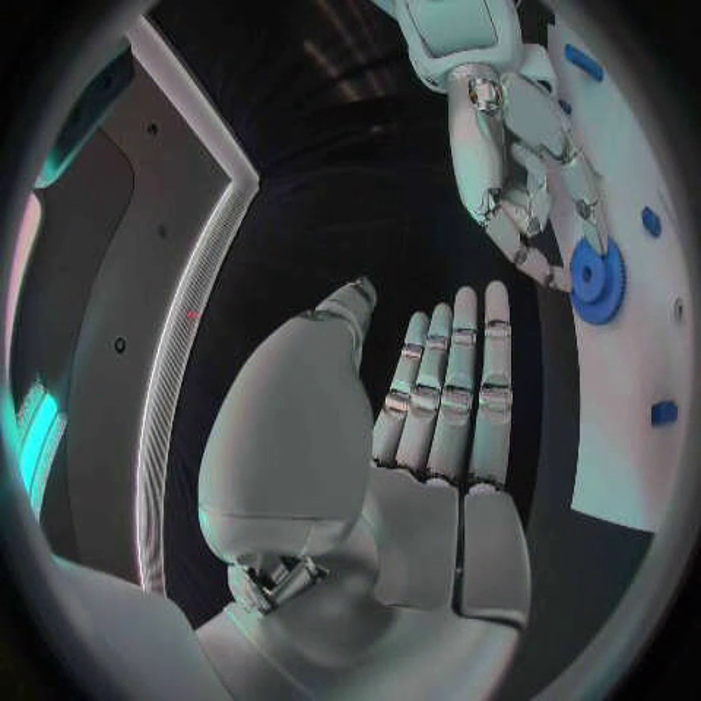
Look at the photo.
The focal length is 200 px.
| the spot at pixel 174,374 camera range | 34 in |
